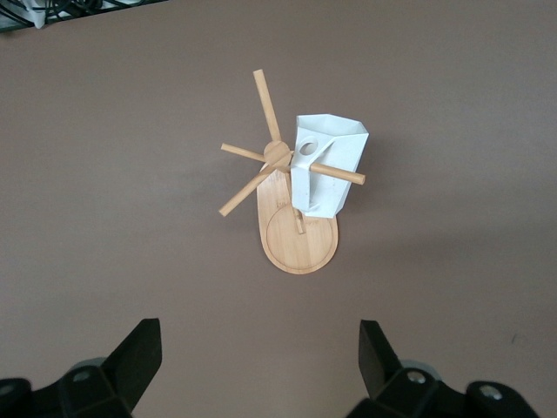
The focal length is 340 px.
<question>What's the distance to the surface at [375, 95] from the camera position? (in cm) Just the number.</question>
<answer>58.4</answer>
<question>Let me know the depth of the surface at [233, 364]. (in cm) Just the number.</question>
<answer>63.7</answer>
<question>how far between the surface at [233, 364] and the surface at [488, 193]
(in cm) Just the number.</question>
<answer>55.6</answer>
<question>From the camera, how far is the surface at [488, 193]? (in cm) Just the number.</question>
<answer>58.2</answer>
